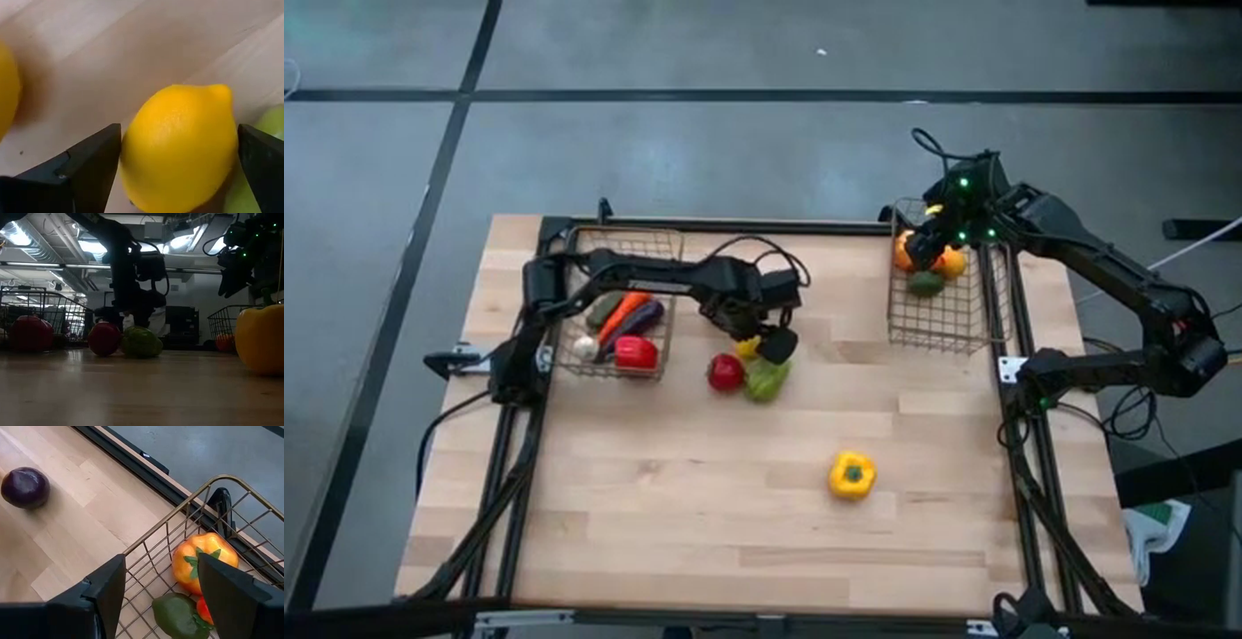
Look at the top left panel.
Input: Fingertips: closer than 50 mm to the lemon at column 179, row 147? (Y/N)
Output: Y.
